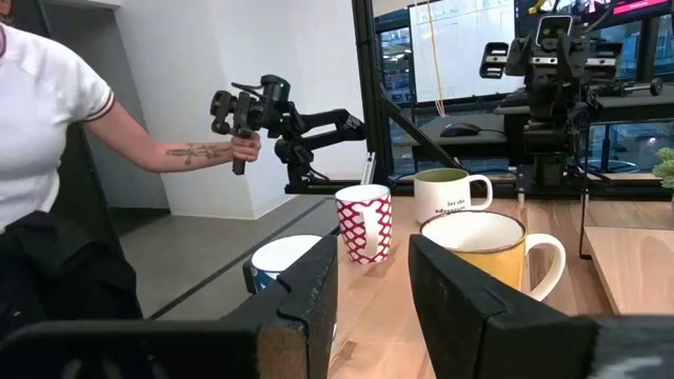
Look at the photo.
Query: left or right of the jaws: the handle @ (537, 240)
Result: Right
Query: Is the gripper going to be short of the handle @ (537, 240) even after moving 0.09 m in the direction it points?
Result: Yep
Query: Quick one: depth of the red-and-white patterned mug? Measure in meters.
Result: 0.478 m
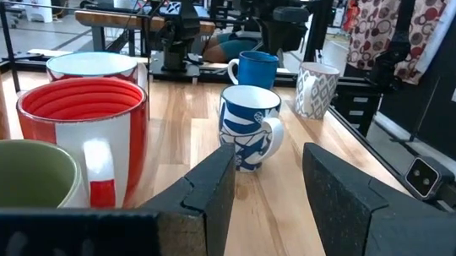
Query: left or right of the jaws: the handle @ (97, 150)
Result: Left
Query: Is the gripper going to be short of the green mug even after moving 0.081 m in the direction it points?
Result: Nope
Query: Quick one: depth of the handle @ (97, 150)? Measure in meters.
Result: 0.177 m
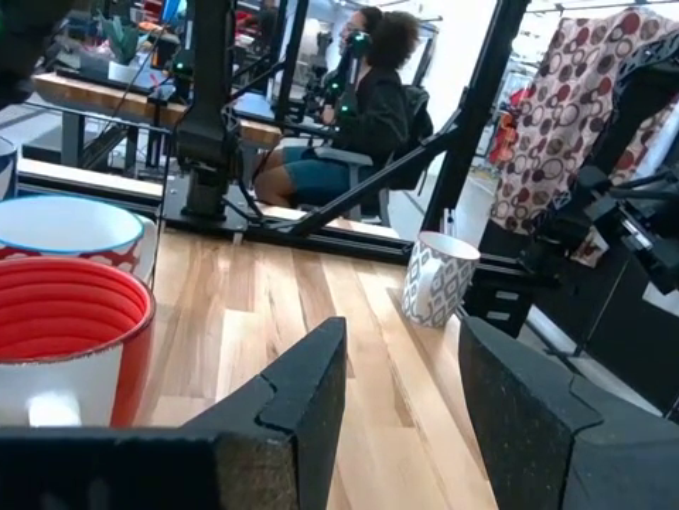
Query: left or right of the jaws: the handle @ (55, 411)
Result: Left
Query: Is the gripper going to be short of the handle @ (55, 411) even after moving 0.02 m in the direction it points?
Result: Yep
